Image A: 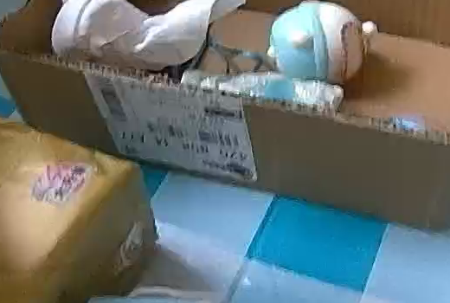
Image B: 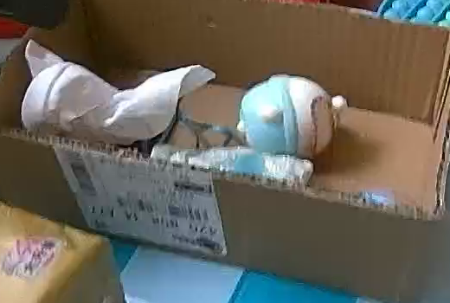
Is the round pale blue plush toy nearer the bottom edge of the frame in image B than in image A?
yes
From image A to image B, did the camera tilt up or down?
up
